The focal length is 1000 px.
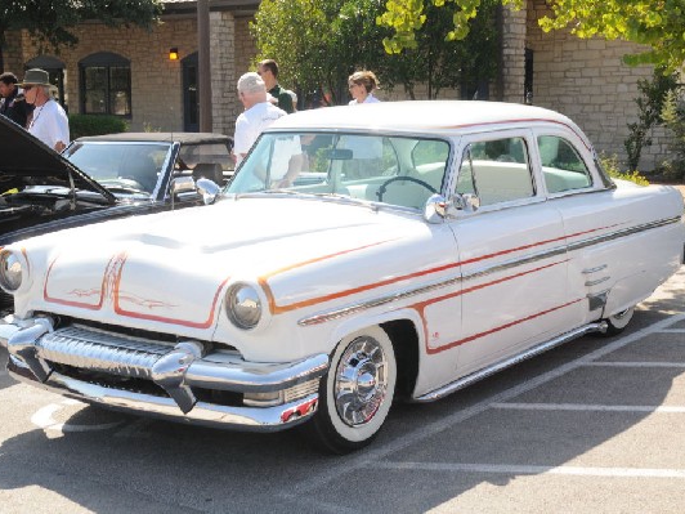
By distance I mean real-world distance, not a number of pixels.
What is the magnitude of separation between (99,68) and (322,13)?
38.2ft

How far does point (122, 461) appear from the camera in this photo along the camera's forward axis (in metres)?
4.83

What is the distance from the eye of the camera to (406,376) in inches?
203

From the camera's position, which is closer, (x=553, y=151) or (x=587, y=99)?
(x=553, y=151)

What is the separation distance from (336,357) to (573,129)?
2.93 m

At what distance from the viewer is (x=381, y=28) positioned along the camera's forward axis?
56.8 feet

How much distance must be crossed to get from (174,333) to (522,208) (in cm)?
242

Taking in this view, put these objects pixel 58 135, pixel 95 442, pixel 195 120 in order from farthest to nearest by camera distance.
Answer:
pixel 195 120 → pixel 58 135 → pixel 95 442

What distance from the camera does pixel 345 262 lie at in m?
4.67

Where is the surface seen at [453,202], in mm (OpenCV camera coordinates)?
(598, -290, 5366)

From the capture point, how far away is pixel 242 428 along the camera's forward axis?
4351 mm

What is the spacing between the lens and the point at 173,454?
194 inches

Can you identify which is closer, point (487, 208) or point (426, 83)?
point (487, 208)

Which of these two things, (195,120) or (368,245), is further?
(195,120)

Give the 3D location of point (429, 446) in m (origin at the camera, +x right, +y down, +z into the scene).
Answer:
(0.44, 0.96, 5.05)

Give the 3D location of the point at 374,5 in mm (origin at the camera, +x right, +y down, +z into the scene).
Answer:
(542, -4317, 17178)

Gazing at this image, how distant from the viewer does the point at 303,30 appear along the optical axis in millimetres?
16791

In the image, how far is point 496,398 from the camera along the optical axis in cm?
586

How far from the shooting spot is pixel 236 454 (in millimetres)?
4932

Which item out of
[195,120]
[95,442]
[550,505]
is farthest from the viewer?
[195,120]

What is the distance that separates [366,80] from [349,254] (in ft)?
17.9

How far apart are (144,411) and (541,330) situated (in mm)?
2542

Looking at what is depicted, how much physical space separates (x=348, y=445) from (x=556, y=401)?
1.58m
